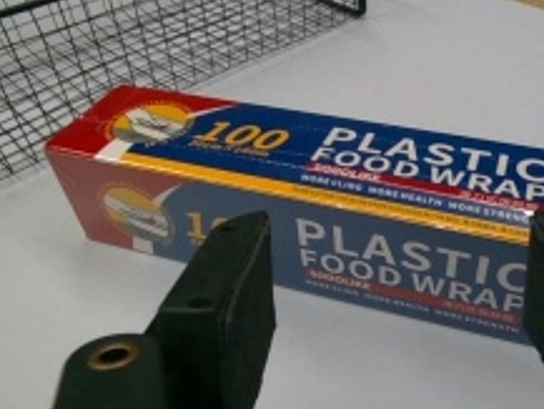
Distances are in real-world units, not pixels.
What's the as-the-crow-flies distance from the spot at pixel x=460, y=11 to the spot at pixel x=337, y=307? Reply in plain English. Around 11.7 inches, point to point.
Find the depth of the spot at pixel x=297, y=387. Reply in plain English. That's 7.7 inches.
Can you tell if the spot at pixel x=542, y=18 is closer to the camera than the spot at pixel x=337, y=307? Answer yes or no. no
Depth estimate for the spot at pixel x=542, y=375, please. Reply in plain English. Around 7.3 inches.
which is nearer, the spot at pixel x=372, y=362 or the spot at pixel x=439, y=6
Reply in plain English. The spot at pixel x=372, y=362 is the nearer one.
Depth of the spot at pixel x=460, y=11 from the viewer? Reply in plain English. 16.2 inches from the camera.
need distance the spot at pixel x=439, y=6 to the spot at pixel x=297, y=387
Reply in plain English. Around 13.4 inches.
